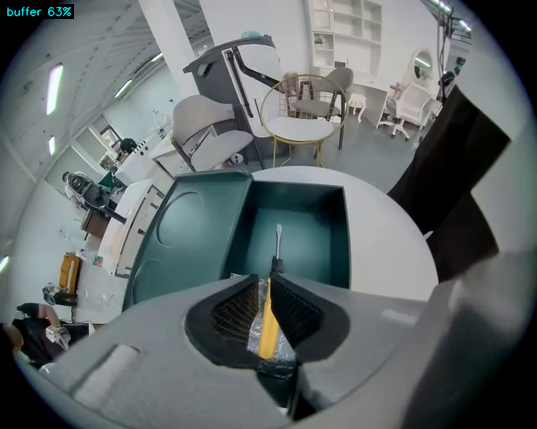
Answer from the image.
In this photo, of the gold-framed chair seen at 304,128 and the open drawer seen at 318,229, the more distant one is the gold-framed chair.
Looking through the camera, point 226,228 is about thirteen centimetres away.
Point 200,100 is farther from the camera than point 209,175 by fifty-two centimetres.
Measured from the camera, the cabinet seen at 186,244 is thirteen centimetres away.
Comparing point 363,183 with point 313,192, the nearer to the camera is point 313,192.
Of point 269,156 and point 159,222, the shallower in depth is point 159,222.
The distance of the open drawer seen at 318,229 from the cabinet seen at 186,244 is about seventeen centimetres.
